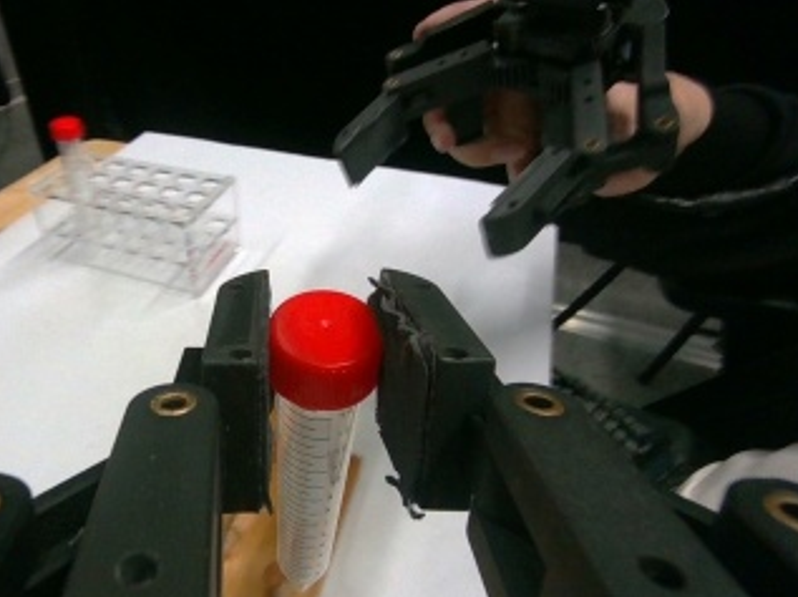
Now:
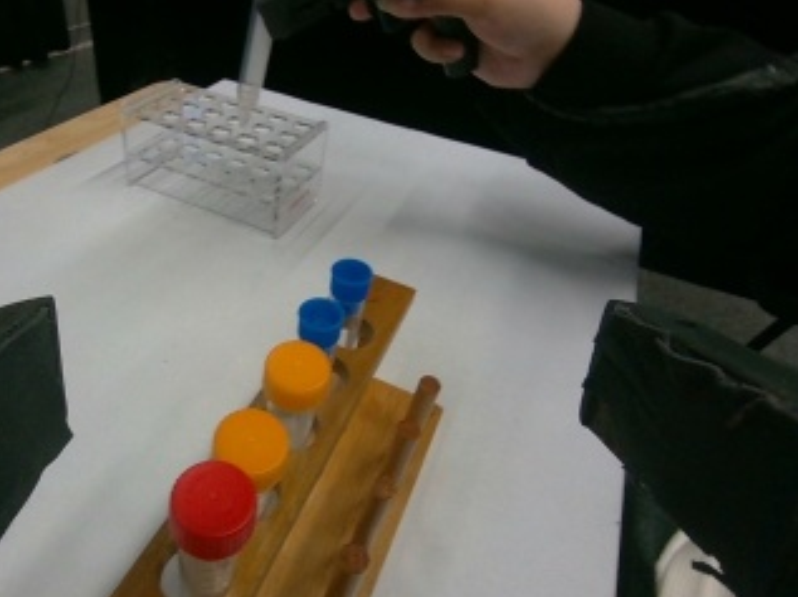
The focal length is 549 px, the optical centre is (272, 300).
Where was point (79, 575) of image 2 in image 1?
out of view
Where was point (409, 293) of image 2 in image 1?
hidden
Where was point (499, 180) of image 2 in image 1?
[418, 201]
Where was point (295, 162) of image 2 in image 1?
[207, 219]
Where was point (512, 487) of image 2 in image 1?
[435, 528]
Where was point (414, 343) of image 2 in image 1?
hidden
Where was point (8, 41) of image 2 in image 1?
out of view
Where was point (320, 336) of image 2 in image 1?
hidden
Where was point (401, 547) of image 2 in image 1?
out of view
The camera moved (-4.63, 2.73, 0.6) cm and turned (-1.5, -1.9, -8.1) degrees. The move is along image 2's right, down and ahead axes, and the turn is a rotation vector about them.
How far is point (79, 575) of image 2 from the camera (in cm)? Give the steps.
Match in image 1: out of view, so can't triangulate
Depth by eye ≈ 23.7 cm
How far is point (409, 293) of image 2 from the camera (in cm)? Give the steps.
Match in image 1: hidden, so can't triangulate
Depth by eye ≈ 26.5 cm
